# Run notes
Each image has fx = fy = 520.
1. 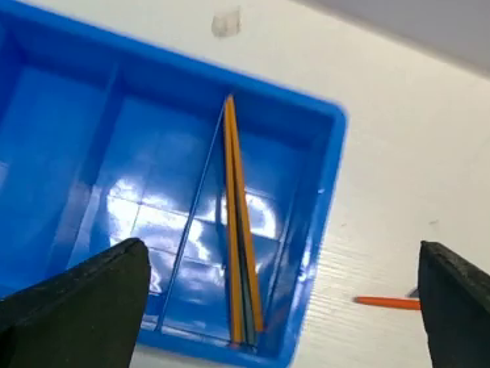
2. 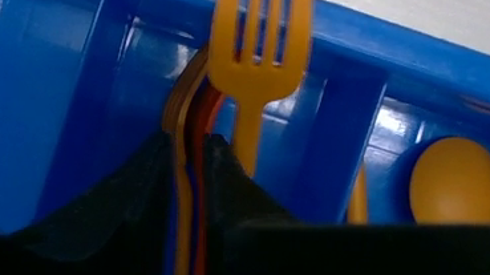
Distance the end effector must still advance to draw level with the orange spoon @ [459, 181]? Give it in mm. 14 millimeters
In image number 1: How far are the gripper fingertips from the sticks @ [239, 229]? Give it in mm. 260 millimeters
